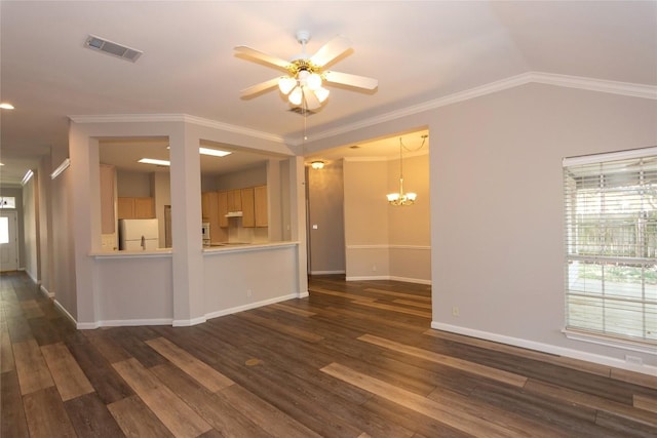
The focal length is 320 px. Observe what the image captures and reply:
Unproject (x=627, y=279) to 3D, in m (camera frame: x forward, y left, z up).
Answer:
(2.84, -2.66, -0.54)

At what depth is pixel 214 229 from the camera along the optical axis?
8.94 meters

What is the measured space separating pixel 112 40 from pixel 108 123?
2.22 meters

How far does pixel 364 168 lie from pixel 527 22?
5.20 m

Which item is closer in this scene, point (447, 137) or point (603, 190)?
point (603, 190)

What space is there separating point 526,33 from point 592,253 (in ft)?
6.84

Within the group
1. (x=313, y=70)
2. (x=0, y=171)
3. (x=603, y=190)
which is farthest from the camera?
(x=0, y=171)

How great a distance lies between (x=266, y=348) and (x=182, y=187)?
7.92ft

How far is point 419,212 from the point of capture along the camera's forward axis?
22.6 feet

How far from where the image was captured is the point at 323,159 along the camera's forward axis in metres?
7.62

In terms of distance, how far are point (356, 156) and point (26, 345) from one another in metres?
6.18

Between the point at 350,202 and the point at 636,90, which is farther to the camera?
the point at 350,202

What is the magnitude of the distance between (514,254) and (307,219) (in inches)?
226

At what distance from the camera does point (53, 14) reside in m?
2.15

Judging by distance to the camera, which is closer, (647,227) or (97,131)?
(647,227)

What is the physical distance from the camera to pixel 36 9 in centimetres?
209

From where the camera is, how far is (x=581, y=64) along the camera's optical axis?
2.69 m

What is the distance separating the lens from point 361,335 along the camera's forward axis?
12.7 feet

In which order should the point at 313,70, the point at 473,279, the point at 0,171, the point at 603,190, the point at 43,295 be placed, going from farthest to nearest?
the point at 0,171 → the point at 43,295 → the point at 473,279 → the point at 603,190 → the point at 313,70

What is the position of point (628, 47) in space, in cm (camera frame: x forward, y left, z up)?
(226, -213, 121)

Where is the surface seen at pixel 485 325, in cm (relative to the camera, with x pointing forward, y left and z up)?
(364, -178, -121)

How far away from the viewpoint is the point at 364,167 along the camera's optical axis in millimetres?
7410

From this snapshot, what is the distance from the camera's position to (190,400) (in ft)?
8.33
